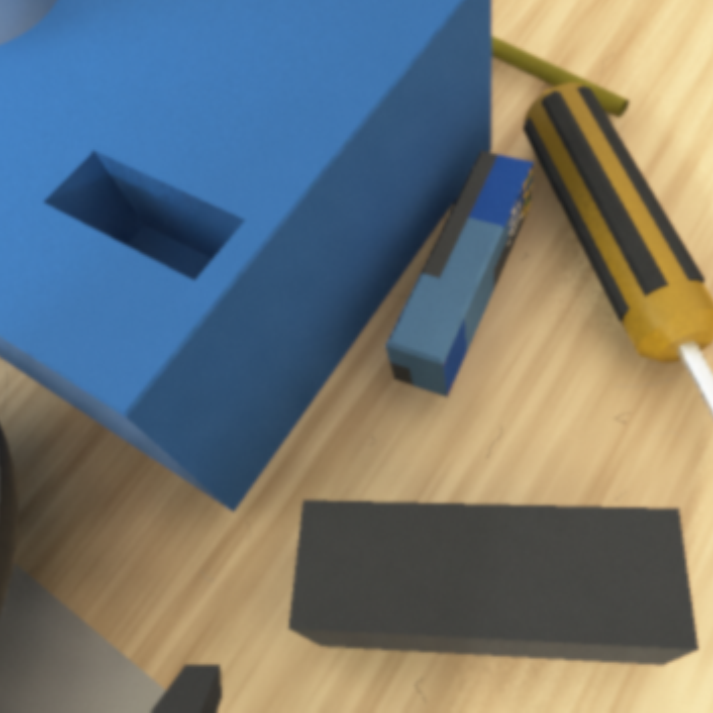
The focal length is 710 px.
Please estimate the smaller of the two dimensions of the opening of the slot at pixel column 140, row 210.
14 mm

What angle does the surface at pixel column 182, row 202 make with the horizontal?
89°

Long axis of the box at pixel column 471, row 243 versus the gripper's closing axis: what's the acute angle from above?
66°

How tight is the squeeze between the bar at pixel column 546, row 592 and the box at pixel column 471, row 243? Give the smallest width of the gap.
30 mm

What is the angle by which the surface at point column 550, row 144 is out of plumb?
38°

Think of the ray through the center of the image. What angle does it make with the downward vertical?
30°

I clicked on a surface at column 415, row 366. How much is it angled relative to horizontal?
90°

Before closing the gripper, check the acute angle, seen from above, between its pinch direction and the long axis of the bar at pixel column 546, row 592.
3°

